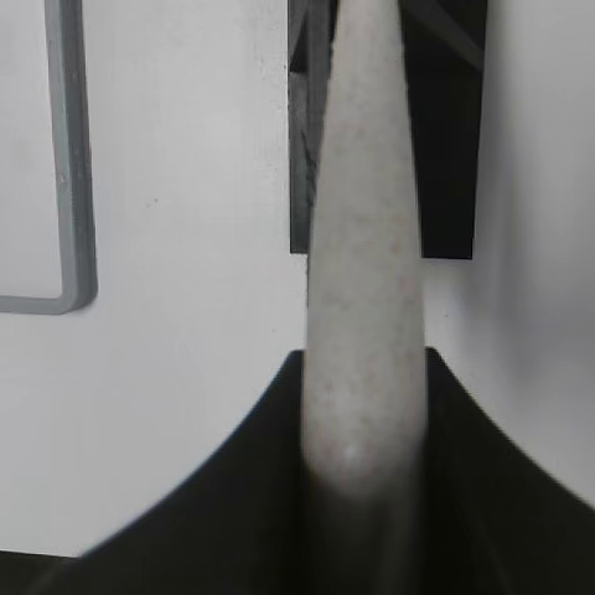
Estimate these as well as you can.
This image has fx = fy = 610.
Relative to the end effector, the black stand at pixel (449, 124) falls on the right.
In the end effector frame, the vertical misalignment between the approach axis and the black stand at pixel (449, 124) is 3 centimetres up.
Looking down the gripper's axis, the fingertips are behind the black stand at pixel (449, 124) by 14 centimetres.
